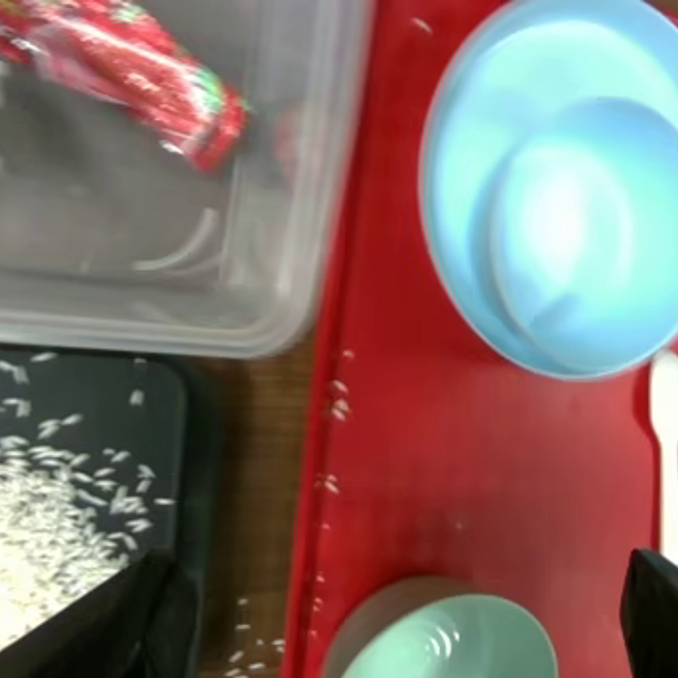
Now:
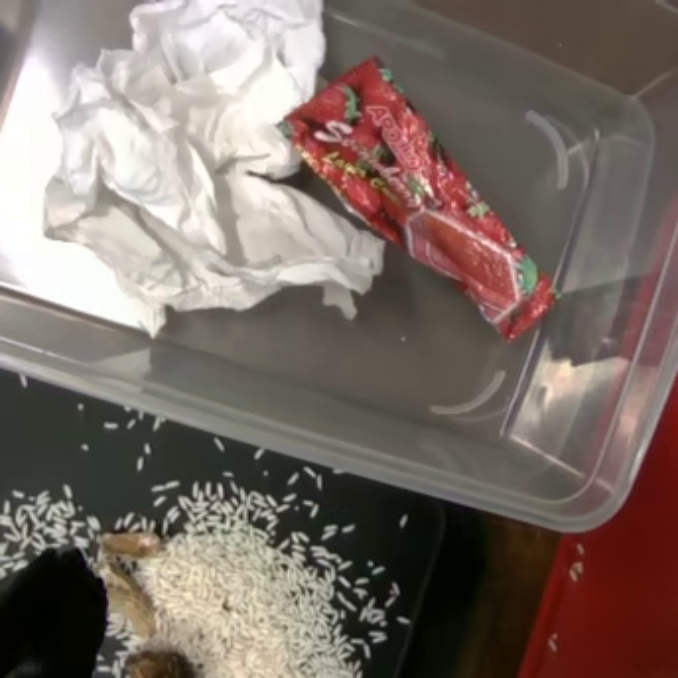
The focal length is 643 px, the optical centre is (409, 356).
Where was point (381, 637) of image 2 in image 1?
[142, 524]
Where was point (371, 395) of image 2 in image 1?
[56, 262]
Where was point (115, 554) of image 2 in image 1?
out of view
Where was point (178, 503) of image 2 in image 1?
out of view
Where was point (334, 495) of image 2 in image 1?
[42, 386]
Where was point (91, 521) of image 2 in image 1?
out of view
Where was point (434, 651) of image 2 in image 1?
[206, 522]
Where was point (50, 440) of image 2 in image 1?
out of view
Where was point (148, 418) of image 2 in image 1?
out of view
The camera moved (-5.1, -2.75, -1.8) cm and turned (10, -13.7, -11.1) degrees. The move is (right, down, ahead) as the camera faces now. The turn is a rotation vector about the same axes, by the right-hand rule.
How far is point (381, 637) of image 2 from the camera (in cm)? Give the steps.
Match in image 1: (142, 524)
Lens distortion: small
Corrected for the turn = (142, 524) rotated by (-10, 13.7, 11.1) degrees = (262, 593)
Shift in x = 262 - 381 = -119 px
Pixels from centre = 262 - 409 = -147 px
Depth = (focal length * move right - pixels from centre * move ahead) / shift = (643 * (-5.1) - (-147) * (-1.8)) / (-119) = (-3279.3 - 264.6) / (-119) = -3543.9 / (-119) = 29.8 cm
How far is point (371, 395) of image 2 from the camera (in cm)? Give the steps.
Match in image 1: (56, 262)
Lens distortion: small
Corrected for the turn = (56, 262) rotated by (-10, 13.7, 11.1) degrees = (251, 333)
Shift in x = 251 - 371 = -120 px
Pixels from centre = 251 - 409 = -158 px
Depth = (focal length * move right - pixels from centre * move ahead) / shift = (643 * (-5.1) - (-158) * (-1.8)) / (-120) = (-3279.3 - 284.4) / (-120) = -3563.7 / (-120) = 29.7 cm
